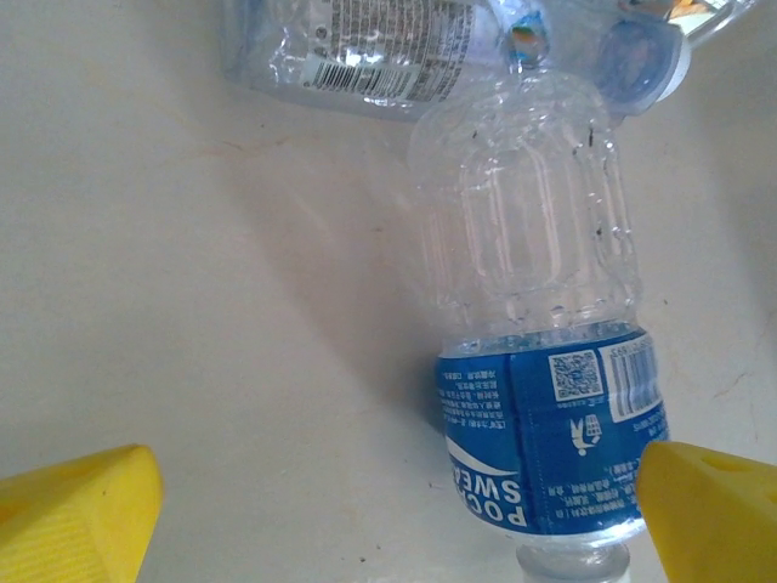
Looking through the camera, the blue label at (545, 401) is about 118 millimetres away.
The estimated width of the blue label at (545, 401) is 58 millimetres.
